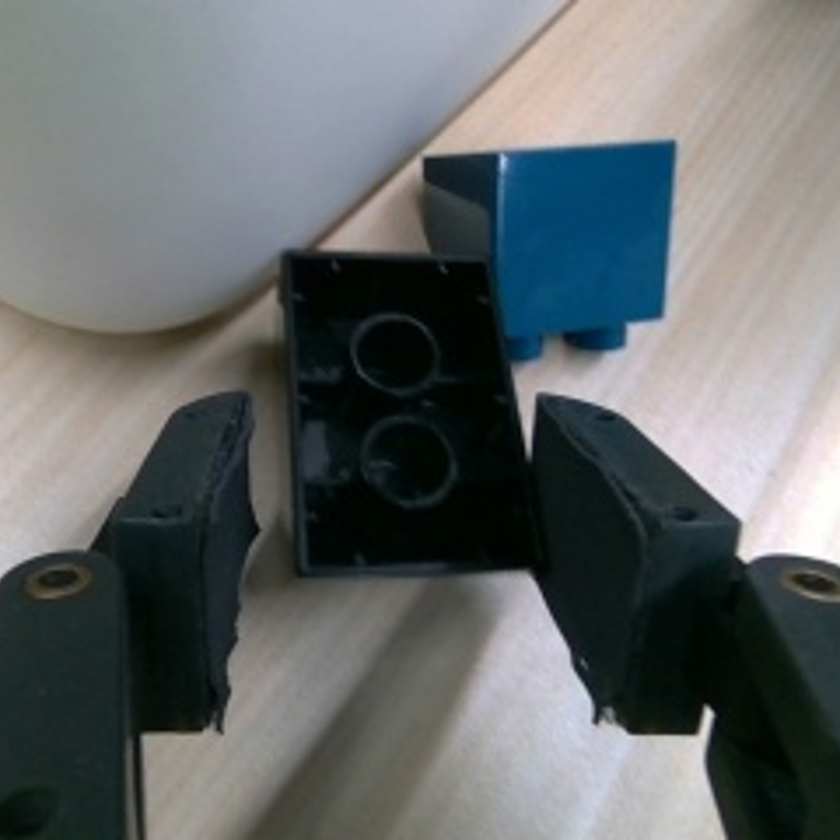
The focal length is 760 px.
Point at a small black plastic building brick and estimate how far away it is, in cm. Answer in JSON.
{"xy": [414, 505], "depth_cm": 8.5}
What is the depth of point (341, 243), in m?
0.142
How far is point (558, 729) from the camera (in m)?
0.110
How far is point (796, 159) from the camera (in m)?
0.167
